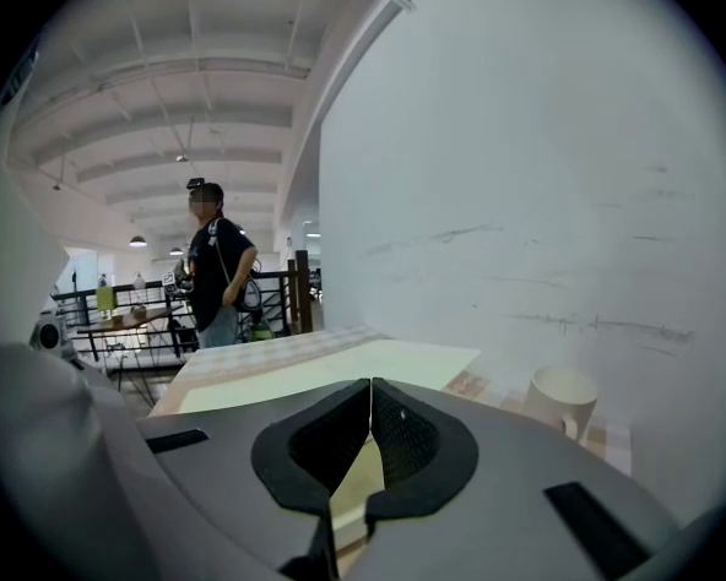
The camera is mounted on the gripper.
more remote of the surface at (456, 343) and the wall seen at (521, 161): The surface at (456, 343)
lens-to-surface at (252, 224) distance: 185.2 in
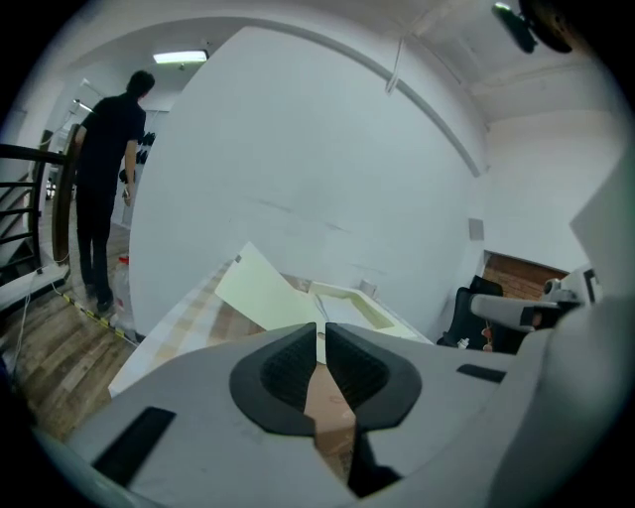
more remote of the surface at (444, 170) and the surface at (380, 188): The surface at (444, 170)
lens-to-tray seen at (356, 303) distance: 22.5 in
